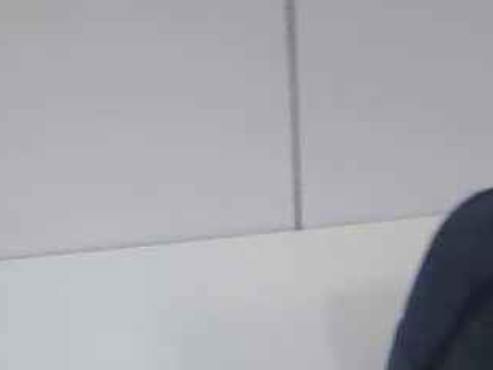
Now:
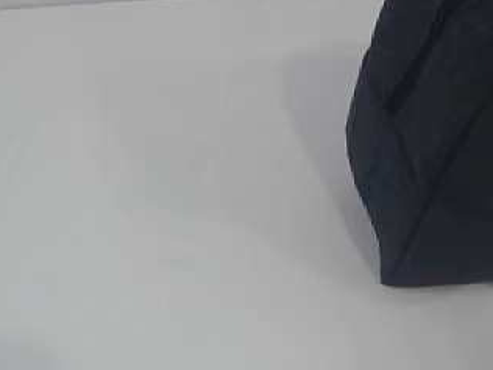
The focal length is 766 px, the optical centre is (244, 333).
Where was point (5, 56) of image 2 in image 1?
[78, 298]
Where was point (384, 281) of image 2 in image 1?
out of view
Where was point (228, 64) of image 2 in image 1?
[277, 303]
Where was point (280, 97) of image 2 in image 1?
[324, 335]
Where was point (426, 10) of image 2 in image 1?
[450, 305]
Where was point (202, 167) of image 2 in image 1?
out of view
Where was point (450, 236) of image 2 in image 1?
out of view
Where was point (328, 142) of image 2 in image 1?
out of view
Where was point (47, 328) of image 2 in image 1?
out of view
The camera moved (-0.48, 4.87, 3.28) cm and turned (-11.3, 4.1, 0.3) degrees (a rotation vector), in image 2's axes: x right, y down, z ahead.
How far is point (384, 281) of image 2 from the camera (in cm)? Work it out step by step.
In image 1: out of view, so can't triangulate
Estimated depth ≈ 39.7 cm
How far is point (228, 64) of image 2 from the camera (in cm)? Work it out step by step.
In image 1: (277, 303)
Lens distortion: small
Without the rotation = (277, 303) rotated by (11.3, -4.1, -0.3) degrees = (222, 148)
Shift in y = 148 − 64 = 84 px
Pixels from centre = 148 − 333 = -185 px
Depth = (focal length × move down − pixels from centre × move ahead) ÷ shift = (766 × 4.87 − (-185) × 3.28) ÷ 84 = (3730.42 − (-606.8)) ÷ 84 = 4337.22 ÷ 84 = 51.6 cm
